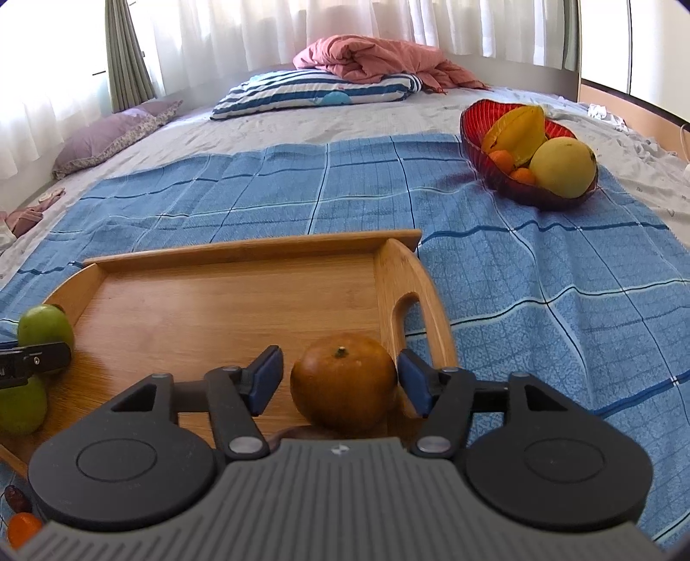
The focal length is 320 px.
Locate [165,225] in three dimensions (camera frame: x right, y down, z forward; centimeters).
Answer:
(-22.7, -6.5, 37.1)

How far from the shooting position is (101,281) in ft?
0.940

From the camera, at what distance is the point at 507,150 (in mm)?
356

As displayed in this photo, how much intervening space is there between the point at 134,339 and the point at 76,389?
0.235 feet

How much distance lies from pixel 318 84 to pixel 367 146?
57.0 centimetres

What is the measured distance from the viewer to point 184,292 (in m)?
0.260

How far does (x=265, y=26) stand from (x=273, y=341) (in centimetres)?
156.9

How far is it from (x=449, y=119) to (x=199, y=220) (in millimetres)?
608

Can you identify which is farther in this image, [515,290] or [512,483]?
[515,290]

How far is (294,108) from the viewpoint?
92.3cm

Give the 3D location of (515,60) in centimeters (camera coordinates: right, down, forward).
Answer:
(85.4, -105.3, 114.4)

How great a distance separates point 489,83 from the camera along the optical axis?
4.093ft

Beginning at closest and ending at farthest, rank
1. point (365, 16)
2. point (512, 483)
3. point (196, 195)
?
point (512, 483) → point (196, 195) → point (365, 16)

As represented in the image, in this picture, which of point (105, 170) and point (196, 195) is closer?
point (196, 195)

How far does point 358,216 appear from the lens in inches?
13.44

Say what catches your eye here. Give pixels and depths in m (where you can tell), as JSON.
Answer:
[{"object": "small orange fruit", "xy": [21, 528]}, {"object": "brown-orange fruit", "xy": [343, 385], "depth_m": 0.138}, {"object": "red bowl", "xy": [495, 172], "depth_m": 0.343}, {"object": "dark fruit", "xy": [15, 498]}]

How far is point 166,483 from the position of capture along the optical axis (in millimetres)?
41

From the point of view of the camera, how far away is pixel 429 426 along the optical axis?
65 millimetres
